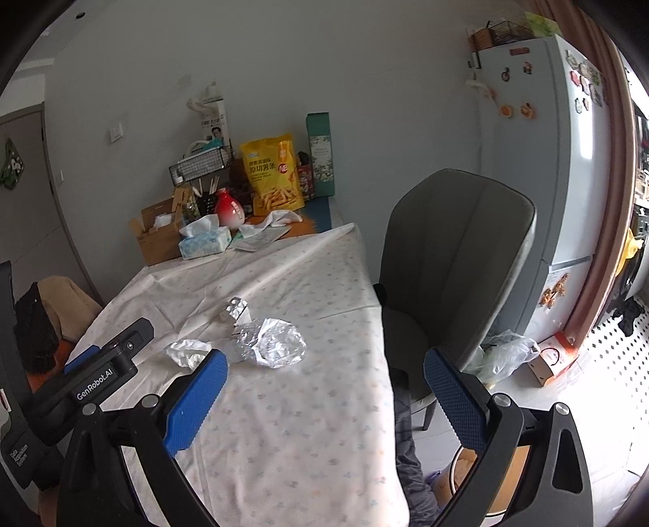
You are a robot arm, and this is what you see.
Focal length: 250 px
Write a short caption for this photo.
Robot grippers reach over a cloth-covered table scattered with crumpled foil.
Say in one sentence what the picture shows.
The picture shows a room with a cloth-covered table, a grey chair and a white fridge, seen from among black robot grippers with blue pads.
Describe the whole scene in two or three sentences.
A table with a pale patterned cloth stands against a plain wall, with crumpled foil in the middle and a tissue box, a yellow packet and other household items at the far end. A grey chair is beside the table, and a white fridge with magnets stands behind it. Black robot arms with blue gripper pads reach in from the bottom of the view.
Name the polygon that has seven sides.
A heptagon.
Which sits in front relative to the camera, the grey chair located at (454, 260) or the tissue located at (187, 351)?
The tissue
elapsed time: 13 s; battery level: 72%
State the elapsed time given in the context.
The elapsed time is 13 s.
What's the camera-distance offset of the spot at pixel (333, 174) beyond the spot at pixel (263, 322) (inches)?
27.0 in
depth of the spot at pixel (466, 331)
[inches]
17.1 in
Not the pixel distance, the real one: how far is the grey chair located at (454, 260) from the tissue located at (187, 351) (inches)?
23.9 in
